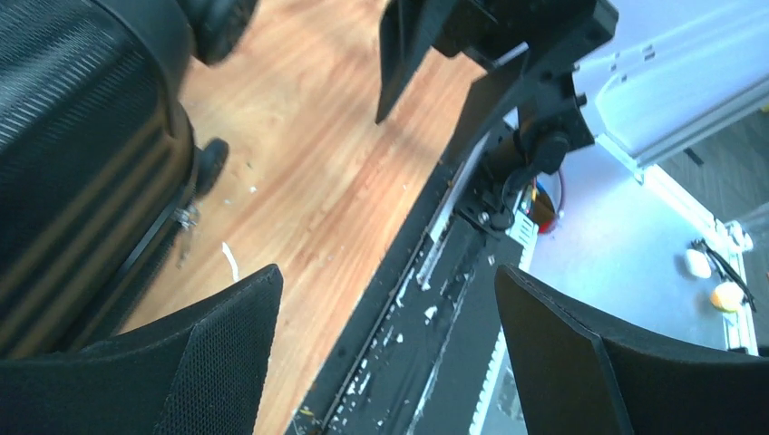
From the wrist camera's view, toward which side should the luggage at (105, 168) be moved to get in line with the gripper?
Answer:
Right.
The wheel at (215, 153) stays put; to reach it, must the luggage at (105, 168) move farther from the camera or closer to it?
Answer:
Farther.
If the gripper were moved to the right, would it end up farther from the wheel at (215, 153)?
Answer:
Yes.
